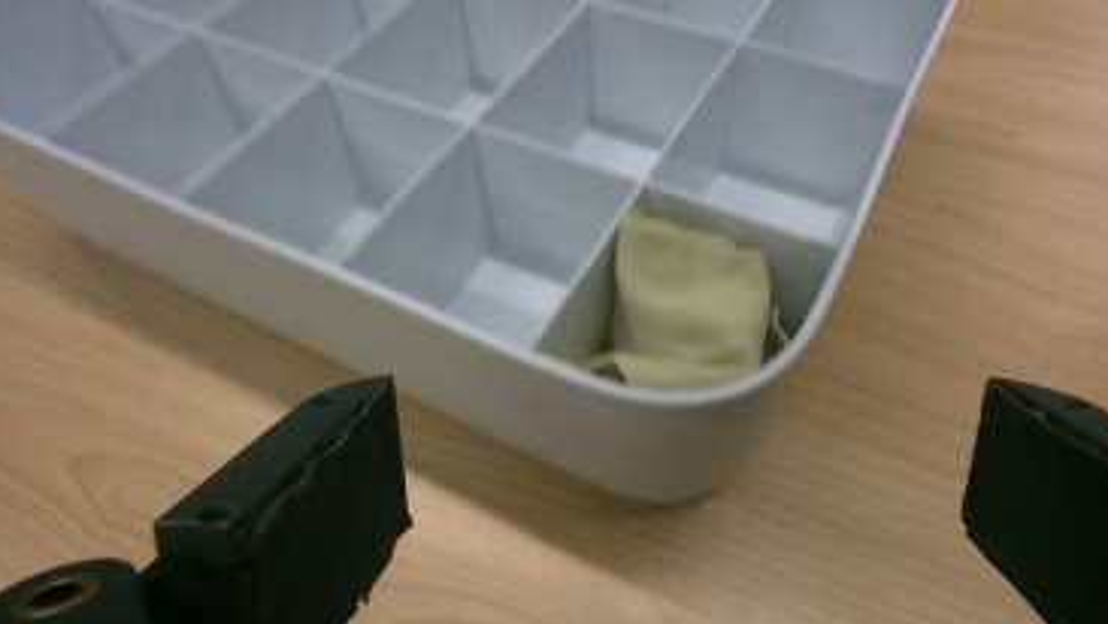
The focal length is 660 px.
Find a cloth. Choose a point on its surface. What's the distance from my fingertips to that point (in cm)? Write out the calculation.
Where the fingertips would meet: pixel (677, 401), depth: about 11.2 cm
Cloth: pixel (688, 310), depth: about 18.0 cm
Forward = object depth - fingertip depth = 18.0 - 11.2 = 6.8 cm
Right of the fingertips: about 0.8 cm
Down from the fingertips: about -2.1 cm
Straight-line distance = sqrt(forward^2 + right^2 + down^2) = sqrt(6.8^2 + 0.8^2 + (-2.1)^2) = 7.2 cm
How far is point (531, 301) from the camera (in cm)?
23.8
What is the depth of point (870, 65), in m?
0.28
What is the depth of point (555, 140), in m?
0.26
